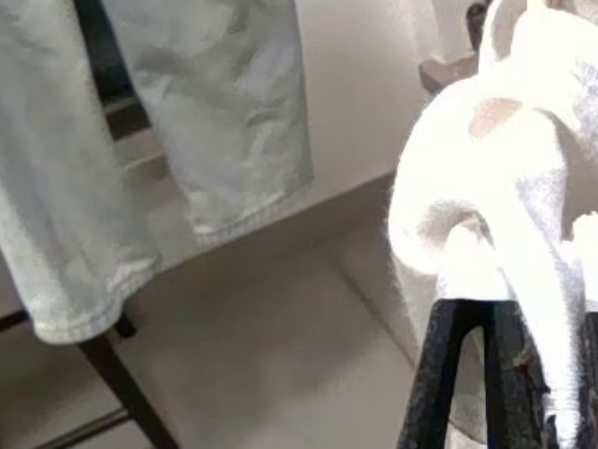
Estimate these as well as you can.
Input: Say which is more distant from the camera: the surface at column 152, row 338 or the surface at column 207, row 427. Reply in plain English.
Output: That's the surface at column 152, row 338.
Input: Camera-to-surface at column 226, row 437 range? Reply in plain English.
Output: Roughly 1.41 m from the viewpoint.
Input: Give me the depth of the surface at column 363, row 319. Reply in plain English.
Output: That's 1.53 m.
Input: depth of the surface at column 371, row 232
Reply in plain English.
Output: It's 1.73 m away.
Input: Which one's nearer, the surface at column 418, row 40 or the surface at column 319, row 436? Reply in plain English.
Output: Looks like the surface at column 319, row 436.
